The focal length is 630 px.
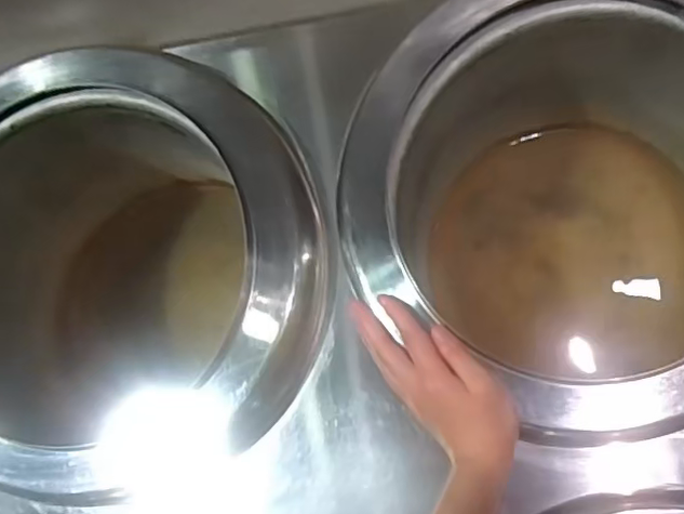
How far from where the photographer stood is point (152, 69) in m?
0.54

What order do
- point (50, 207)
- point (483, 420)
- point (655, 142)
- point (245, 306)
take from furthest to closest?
point (50, 207) → point (655, 142) → point (245, 306) → point (483, 420)

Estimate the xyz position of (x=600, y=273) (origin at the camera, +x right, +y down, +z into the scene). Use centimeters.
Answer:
(26.5, 1.6, 61.5)

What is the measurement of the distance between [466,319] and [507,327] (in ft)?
0.14

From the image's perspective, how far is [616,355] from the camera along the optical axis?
59.2 centimetres

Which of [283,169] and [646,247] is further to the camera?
[646,247]

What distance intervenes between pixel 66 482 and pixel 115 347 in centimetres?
26.2

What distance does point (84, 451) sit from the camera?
1.657 ft

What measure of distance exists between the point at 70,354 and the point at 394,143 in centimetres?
44.0

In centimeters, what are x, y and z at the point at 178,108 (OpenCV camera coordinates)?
(-11.9, -10.9, 53.2)

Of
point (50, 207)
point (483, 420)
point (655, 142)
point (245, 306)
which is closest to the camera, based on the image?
point (483, 420)

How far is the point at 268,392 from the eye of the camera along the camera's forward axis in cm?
48.4

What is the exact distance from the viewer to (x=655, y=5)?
18.14 inches

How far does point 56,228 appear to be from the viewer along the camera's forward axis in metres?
0.68

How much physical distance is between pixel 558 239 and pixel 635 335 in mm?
127

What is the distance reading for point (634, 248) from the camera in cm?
61.2

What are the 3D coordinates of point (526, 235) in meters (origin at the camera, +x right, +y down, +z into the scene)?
(0.196, -0.021, 0.648)

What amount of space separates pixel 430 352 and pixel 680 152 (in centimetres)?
33.5

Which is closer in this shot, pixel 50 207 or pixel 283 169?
pixel 283 169

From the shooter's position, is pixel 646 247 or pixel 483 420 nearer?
pixel 483 420

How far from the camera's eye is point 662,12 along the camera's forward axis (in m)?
0.46

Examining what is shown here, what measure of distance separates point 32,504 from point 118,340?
0.825ft

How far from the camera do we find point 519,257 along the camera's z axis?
645 millimetres
